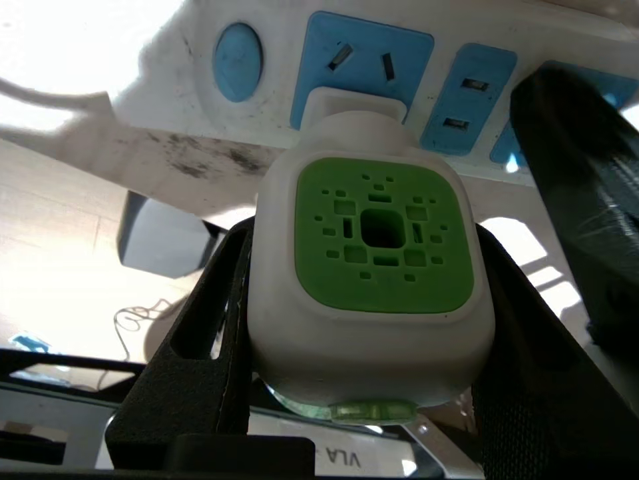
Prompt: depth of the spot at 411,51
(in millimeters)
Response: ~152 millimeters

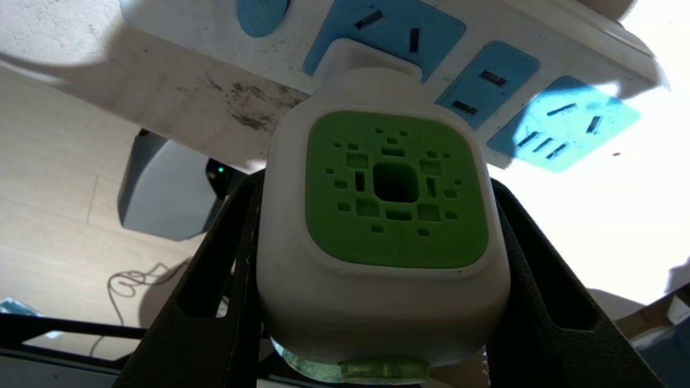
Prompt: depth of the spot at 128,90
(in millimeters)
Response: ~176 millimeters

